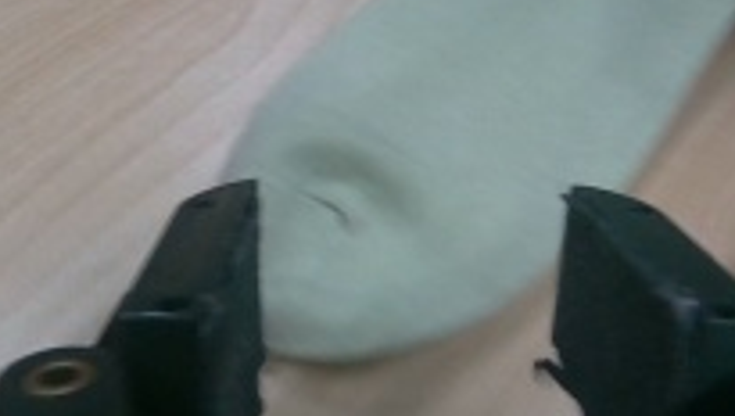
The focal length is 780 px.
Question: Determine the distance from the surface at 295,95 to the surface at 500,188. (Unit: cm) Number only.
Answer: 5.2

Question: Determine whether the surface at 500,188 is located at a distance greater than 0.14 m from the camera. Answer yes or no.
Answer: Yes

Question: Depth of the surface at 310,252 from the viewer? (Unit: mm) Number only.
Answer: 163

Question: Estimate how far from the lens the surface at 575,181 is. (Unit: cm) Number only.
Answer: 17.9

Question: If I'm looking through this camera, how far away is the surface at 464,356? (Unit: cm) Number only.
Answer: 15.6

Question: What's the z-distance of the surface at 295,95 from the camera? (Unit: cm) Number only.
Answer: 18.2

